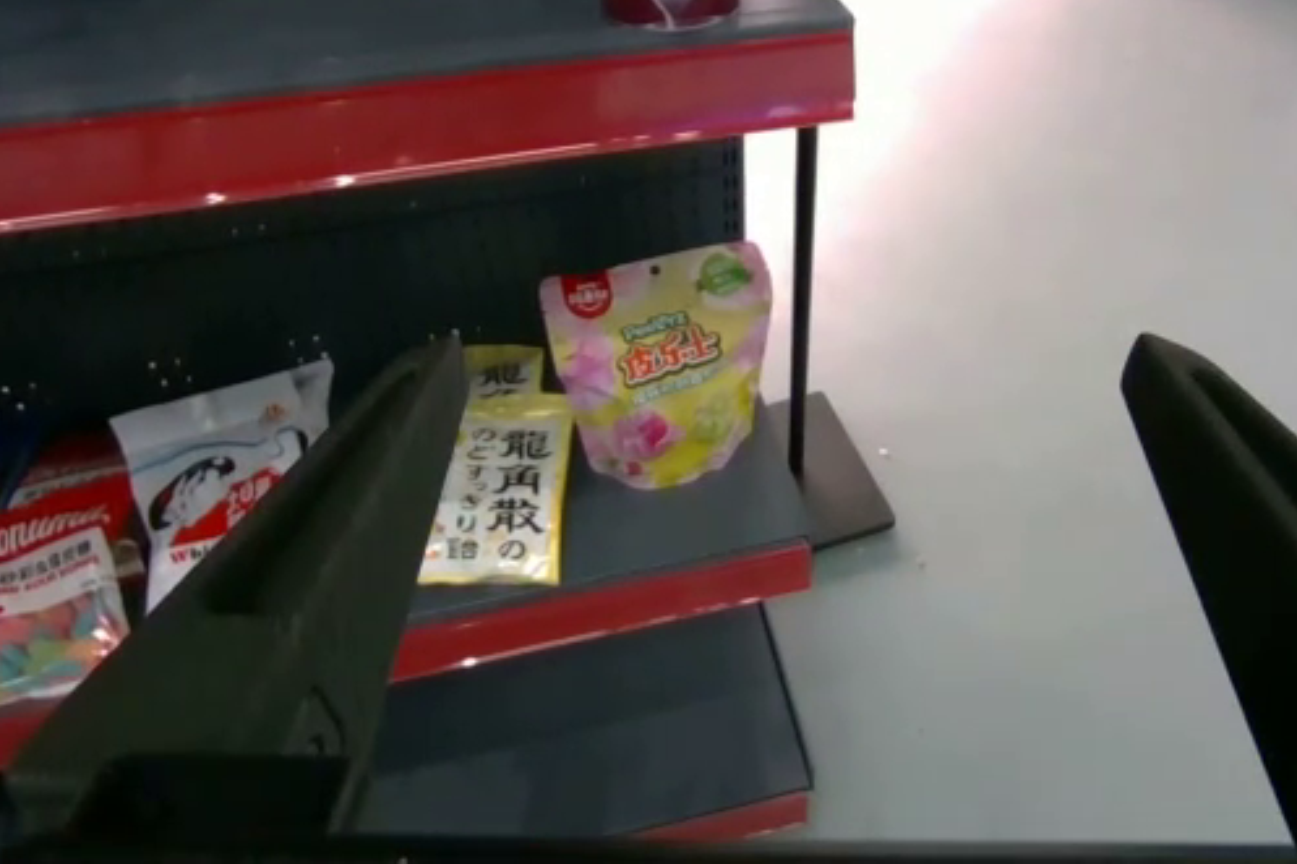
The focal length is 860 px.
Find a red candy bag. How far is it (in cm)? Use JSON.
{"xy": [40, 604], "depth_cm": 63.9}
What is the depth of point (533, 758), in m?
0.97
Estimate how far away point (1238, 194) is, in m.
1.99
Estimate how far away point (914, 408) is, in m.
1.51
